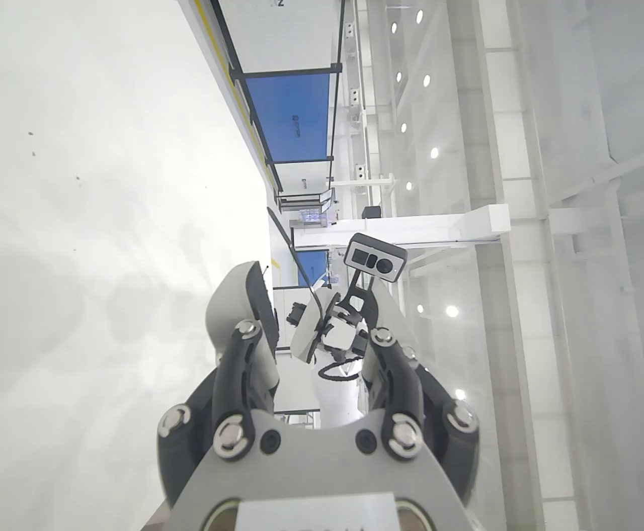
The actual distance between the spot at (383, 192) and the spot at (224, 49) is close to 4.0m.
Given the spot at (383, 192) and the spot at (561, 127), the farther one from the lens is the spot at (383, 192).
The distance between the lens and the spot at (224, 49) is 1.8m.
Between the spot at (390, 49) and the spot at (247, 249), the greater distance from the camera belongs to the spot at (390, 49).
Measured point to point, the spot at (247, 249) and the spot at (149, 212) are 0.3m apart.
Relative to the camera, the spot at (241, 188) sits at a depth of 0.5m.
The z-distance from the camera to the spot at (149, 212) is 0.2m.
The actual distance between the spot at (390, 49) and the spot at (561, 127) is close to 4.1m.
